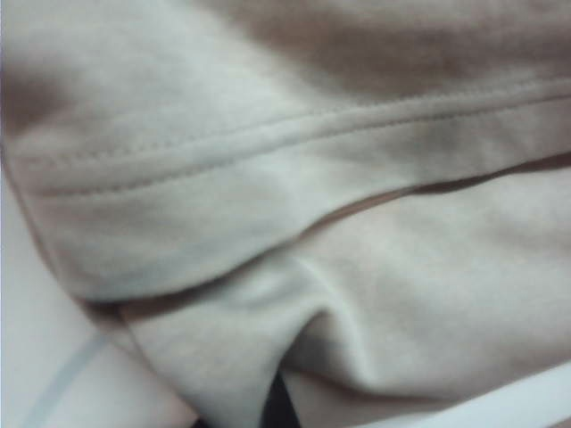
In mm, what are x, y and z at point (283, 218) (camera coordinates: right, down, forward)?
(-2, 1, 89)

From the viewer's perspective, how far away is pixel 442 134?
0.344 ft

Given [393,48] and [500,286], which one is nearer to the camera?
[393,48]

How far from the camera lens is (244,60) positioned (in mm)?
84

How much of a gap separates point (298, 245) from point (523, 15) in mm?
73

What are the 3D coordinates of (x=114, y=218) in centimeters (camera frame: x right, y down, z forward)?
(-3.4, 0.1, 7.7)

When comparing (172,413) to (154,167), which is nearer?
(154,167)

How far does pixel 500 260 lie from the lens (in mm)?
113

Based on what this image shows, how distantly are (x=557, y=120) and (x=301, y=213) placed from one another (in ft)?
0.256

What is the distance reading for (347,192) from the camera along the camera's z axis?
10.0 cm

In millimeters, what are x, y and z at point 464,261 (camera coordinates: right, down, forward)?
(47, 13, 111)

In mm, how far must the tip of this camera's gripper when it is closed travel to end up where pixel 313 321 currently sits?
19

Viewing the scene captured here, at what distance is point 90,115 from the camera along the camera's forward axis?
0.074 meters

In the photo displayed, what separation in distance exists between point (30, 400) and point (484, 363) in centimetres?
11.5

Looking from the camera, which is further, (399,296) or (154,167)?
(399,296)

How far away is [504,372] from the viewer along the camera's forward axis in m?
0.112

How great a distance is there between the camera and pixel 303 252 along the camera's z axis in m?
0.101

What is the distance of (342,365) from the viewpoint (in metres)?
0.099

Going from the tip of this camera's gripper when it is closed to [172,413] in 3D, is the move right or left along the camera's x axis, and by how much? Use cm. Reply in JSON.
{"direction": "left", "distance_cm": 2.1}

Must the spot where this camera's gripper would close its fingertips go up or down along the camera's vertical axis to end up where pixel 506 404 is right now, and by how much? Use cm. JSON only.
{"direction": "down", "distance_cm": 1.9}

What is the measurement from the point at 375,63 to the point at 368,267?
0.049 m

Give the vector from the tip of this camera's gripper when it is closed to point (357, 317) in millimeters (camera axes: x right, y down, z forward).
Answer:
(25, -12, 6)

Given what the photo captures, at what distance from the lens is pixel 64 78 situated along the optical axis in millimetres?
71

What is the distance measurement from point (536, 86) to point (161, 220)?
9.8 cm

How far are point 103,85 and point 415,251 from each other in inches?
3.24
